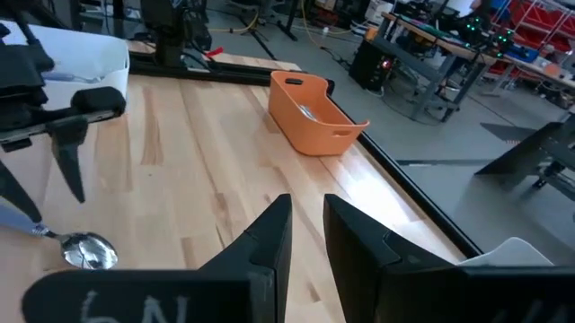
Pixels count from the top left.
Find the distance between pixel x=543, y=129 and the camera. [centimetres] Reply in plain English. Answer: The camera is separated from pixel x=543, y=129 by 226.1 cm.
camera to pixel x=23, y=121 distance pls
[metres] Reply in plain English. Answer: From the lens, pixel x=23, y=121 is about 0.261 m away.
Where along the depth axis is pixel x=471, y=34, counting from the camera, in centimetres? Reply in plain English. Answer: Pixel x=471, y=34 lies at roughly 296.2 cm from the camera.
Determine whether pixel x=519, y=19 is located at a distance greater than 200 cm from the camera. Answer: Yep.
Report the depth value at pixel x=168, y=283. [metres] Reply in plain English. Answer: In this image, the depth of pixel x=168, y=283 is roughly 0.034 m.
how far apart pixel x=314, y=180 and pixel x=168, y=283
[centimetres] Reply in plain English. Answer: The vector from pixel x=314, y=180 to pixel x=168, y=283 has a length of 45.6 cm.
